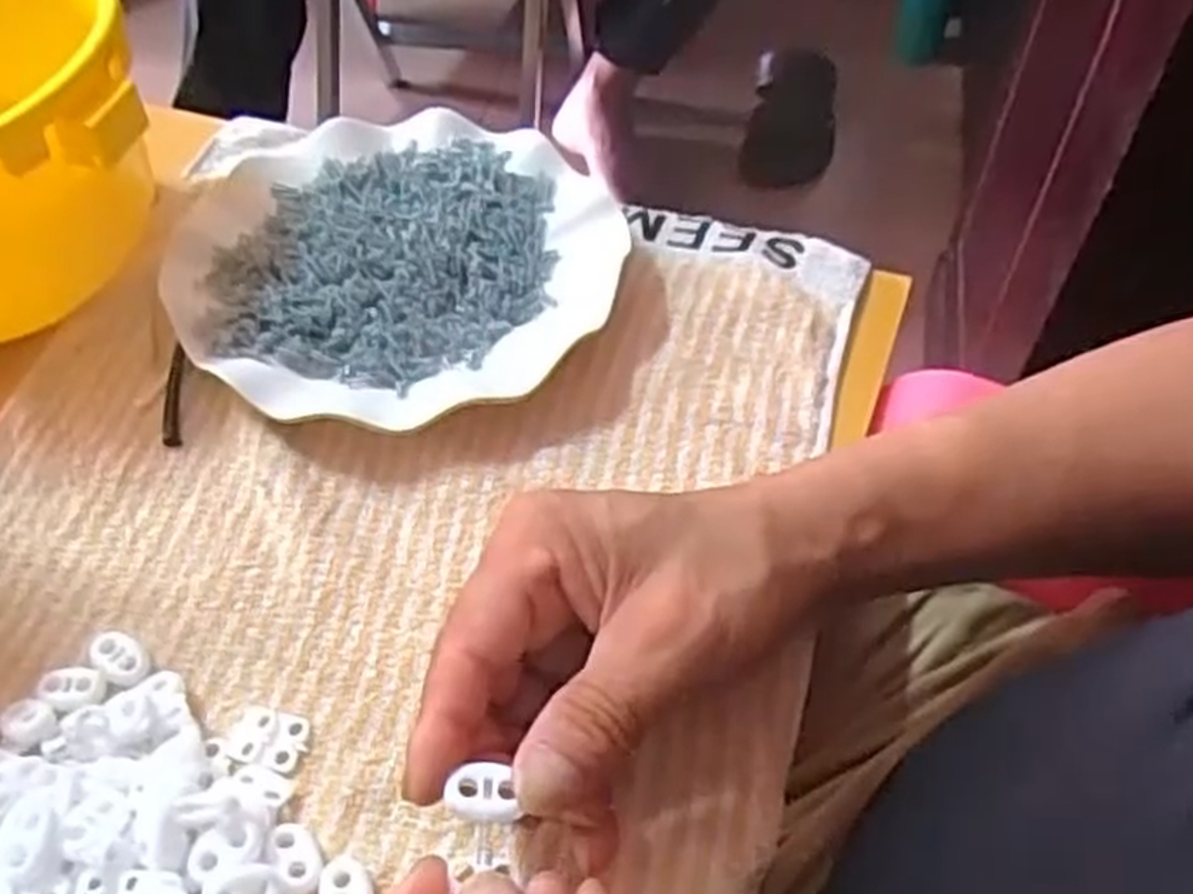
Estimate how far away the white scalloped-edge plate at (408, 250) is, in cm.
46.6
